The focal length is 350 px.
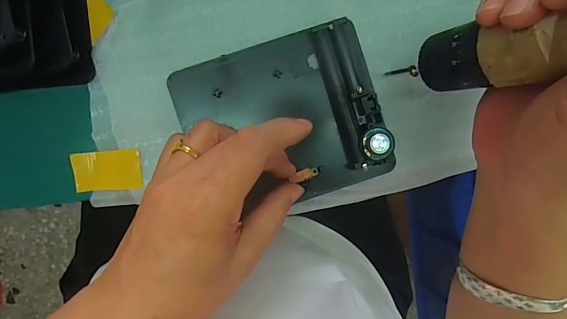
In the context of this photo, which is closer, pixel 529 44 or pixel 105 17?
pixel 529 44

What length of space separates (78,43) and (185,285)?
0.173 metres

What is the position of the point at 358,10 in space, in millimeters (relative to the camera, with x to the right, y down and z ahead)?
(52, -103, 244)

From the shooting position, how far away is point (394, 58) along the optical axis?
0.250 metres

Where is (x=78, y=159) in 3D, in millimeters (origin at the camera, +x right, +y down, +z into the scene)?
(-140, 0, 242)

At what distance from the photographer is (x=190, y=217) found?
165 millimetres

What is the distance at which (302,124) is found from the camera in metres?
0.199

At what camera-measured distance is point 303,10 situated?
0.244 metres

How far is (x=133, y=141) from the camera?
24.2 cm

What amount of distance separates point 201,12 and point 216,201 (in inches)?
5.67

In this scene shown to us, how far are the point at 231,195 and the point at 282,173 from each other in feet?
0.219

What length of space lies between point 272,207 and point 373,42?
0.446ft

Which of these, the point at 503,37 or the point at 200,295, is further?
the point at 200,295

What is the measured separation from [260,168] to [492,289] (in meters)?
0.154

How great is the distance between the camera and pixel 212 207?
6.50 inches

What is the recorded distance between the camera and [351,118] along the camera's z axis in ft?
0.781

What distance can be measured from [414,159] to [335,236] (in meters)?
0.180

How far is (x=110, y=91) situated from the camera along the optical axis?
0.789 ft

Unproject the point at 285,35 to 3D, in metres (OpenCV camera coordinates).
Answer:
(0.001, -0.086, 0.244)

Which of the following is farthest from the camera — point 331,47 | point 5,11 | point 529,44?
point 331,47

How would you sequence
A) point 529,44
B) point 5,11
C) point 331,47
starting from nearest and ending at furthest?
point 529,44 → point 5,11 → point 331,47

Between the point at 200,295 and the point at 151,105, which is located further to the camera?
the point at 151,105

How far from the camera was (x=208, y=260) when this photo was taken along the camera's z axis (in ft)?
0.558
